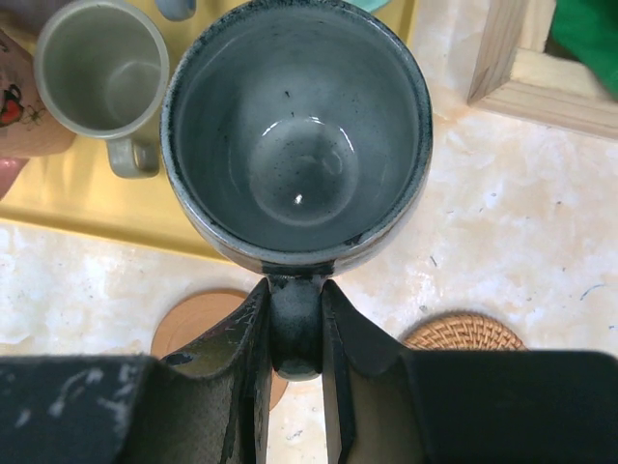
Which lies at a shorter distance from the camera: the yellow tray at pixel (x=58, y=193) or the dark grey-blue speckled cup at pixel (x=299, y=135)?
The dark grey-blue speckled cup is in front.

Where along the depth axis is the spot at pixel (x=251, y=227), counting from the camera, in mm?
It's 127 mm away.

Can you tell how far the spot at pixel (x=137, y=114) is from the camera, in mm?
Close to 223 mm.

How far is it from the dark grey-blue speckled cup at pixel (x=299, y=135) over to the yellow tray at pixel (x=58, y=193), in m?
That's roughly 0.182 m.

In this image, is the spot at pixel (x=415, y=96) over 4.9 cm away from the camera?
Yes

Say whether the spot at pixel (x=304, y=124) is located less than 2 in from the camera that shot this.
No

